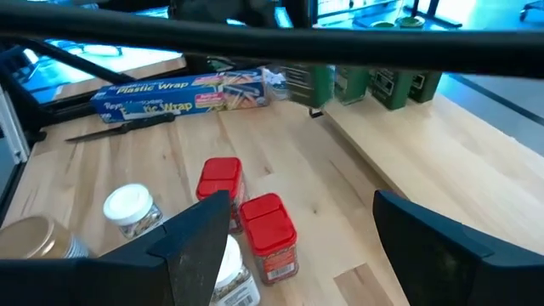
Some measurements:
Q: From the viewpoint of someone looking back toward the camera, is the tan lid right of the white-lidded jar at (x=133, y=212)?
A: yes
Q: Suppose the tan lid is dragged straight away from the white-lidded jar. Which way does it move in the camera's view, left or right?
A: left
